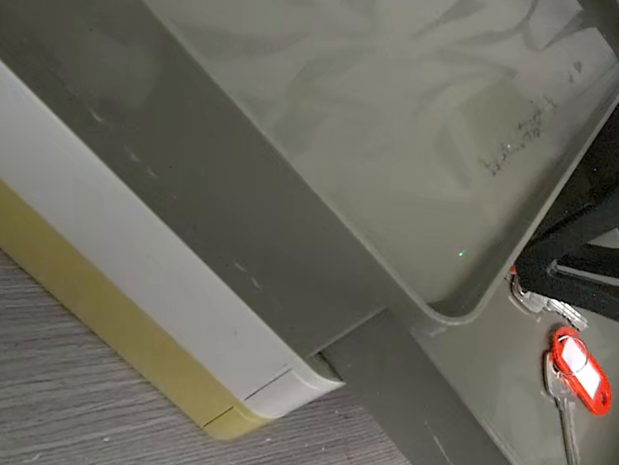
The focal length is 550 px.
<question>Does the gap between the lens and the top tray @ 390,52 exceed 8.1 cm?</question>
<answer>yes</answer>
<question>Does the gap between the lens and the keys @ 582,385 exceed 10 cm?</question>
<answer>yes</answer>
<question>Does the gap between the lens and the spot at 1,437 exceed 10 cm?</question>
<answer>yes</answer>
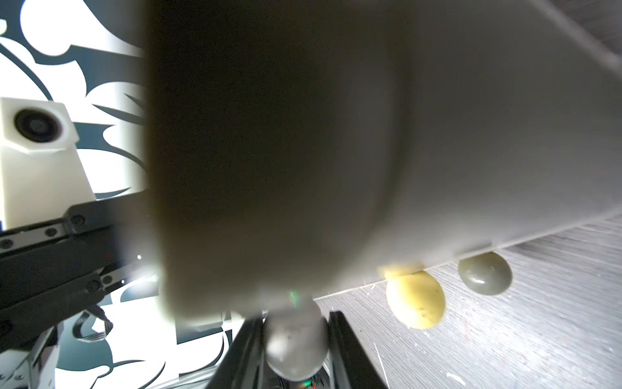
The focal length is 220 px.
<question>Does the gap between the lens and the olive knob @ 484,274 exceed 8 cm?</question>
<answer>yes</answer>
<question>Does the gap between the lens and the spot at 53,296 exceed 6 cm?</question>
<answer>yes</answer>
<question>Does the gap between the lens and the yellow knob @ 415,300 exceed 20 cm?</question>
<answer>no</answer>
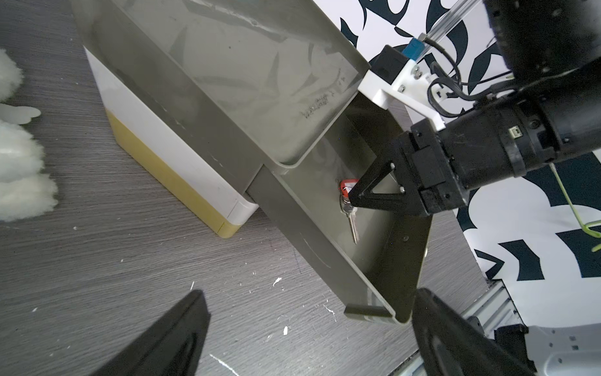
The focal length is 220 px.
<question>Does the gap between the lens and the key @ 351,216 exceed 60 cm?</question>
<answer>no</answer>
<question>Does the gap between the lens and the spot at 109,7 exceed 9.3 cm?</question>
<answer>yes</answer>
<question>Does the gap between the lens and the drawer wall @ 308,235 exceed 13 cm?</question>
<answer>yes</answer>
